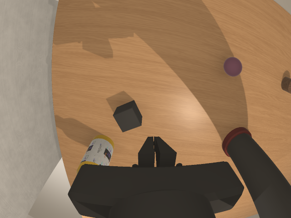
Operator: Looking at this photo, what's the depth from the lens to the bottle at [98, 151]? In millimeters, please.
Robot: That's 279 millimeters.
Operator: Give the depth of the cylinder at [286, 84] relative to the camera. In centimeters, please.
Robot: It's 24.6 centimeters away.
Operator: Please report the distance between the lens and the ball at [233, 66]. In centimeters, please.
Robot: Roughly 22.7 centimeters from the viewpoint.
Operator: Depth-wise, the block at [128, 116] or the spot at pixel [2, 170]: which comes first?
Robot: Going with the block at [128, 116].
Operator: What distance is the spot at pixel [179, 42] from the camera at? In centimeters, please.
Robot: Around 24.9 centimeters.
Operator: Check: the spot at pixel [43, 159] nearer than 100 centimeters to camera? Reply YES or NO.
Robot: YES
